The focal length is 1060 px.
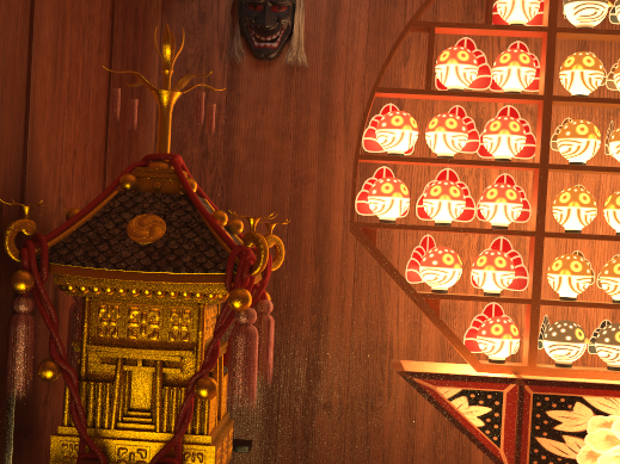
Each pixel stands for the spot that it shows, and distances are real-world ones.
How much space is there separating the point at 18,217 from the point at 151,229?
32 centimetres

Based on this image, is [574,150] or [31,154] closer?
[31,154]

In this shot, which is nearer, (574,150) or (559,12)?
(574,150)

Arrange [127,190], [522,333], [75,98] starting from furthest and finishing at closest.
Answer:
[522,333] → [75,98] → [127,190]

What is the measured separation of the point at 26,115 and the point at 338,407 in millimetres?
2003

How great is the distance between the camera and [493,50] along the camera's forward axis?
13.3 ft

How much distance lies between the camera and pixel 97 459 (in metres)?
2.35

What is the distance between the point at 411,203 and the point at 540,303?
2.66 feet

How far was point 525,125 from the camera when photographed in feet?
11.6

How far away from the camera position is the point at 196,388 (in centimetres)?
231

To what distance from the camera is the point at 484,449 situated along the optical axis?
3.30m

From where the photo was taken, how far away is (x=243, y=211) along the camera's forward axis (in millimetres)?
4096

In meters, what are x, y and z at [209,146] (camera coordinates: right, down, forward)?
(-0.39, -0.33, 4.11)

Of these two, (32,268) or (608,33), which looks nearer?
(32,268)

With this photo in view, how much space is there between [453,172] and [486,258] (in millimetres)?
325

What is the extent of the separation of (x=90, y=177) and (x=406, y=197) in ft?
3.37

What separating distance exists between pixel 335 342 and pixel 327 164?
27.3 inches

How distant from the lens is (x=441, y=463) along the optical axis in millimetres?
4048

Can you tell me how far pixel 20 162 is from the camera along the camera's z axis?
2468 mm

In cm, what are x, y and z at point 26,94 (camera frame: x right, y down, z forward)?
(-67, -32, 249)

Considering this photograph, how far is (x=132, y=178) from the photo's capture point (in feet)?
8.19

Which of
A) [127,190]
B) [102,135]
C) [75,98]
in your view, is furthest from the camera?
[102,135]

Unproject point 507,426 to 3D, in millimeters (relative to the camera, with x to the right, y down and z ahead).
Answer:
(616, 610, 3296)
